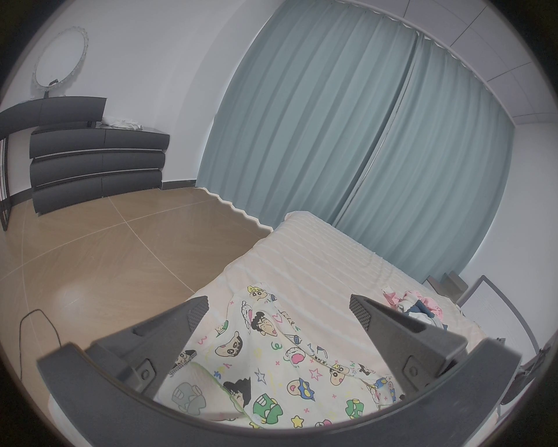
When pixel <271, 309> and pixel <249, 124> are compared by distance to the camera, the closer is pixel <271, 309>.
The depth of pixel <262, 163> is 1433 mm.
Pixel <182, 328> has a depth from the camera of 63 mm.
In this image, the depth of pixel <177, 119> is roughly 1031 mm.
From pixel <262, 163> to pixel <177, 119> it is 927 mm.
